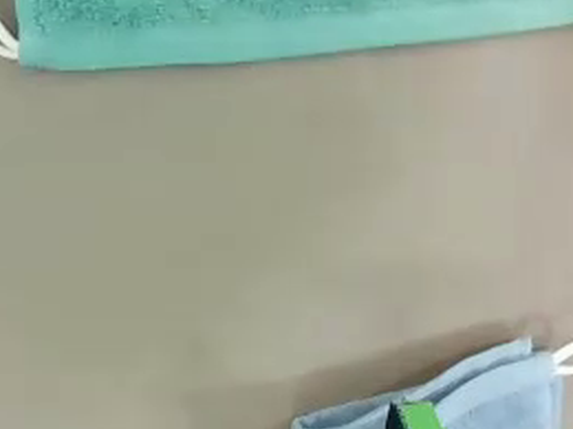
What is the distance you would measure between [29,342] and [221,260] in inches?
3.85

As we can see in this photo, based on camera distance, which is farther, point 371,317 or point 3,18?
point 371,317

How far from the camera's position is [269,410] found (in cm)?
39.2

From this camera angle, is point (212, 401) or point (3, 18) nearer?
point (3, 18)

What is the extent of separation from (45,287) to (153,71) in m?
0.111

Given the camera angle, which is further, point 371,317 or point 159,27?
point 371,317

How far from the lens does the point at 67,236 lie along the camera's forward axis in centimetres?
35.2

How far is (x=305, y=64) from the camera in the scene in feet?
1.248

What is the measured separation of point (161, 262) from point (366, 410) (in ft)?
0.434

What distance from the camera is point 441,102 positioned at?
40.6 centimetres

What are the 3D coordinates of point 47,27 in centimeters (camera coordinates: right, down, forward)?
(-10.4, -8.4, 33.6)

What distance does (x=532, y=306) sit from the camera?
1.436 feet

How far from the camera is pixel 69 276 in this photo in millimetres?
354

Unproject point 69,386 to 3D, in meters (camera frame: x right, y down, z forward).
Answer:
(-0.100, 0.081, 0.359)

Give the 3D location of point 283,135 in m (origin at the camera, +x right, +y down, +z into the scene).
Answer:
(-0.001, -0.038, 0.380)

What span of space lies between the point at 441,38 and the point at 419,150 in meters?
0.059

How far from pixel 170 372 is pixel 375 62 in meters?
0.182

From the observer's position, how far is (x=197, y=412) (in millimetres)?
380

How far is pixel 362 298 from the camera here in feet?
1.318

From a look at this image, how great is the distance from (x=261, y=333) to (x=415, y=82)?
0.484ft

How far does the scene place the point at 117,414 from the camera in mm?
368
